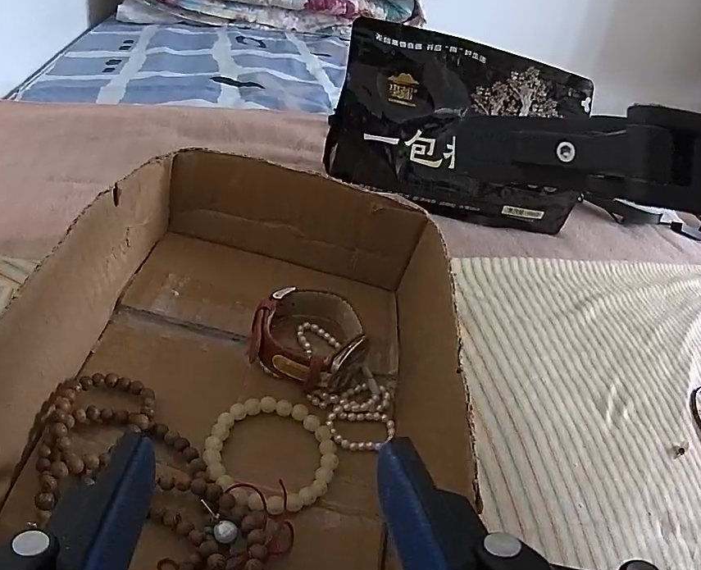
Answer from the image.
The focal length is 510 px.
The camera sees point (x=307, y=446) at a depth of 0.218 metres.
The camera is separated from point (x=472, y=324) by 0.323 metres.
Of point (x=77, y=252) and point (x=557, y=280), the more distant from the viewpoint is point (x=557, y=280).
Weighing point (x=616, y=93) against point (x=146, y=332) for camera distance, the nearer is point (x=146, y=332).
The segment joining point (x=146, y=332) and point (x=307, y=446) has a length of 0.101 metres.
The distance from the camera to point (x=571, y=139) is 0.112 metres.
